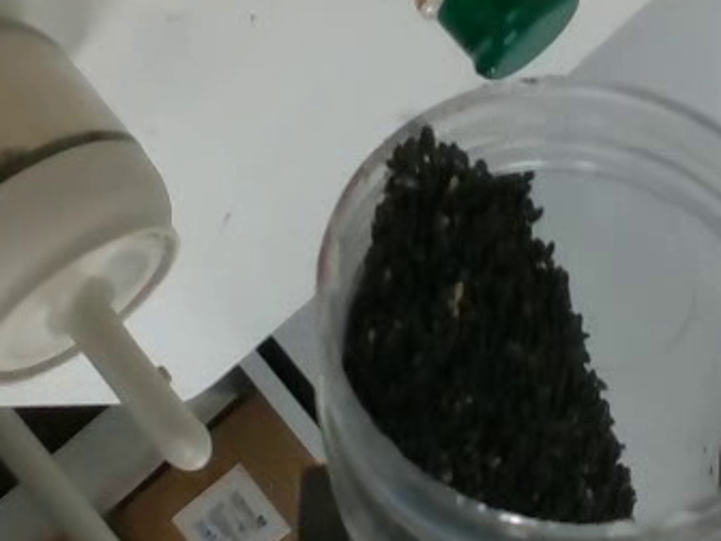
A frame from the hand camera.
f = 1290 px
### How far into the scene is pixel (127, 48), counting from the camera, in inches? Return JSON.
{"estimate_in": 17}

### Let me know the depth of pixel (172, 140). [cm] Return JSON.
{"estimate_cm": 52}

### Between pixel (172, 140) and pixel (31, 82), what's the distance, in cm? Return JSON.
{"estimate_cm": 18}

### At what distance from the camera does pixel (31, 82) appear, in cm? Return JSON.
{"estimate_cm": 35}

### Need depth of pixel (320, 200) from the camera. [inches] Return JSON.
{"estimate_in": 28}

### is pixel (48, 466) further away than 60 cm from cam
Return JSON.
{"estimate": true}

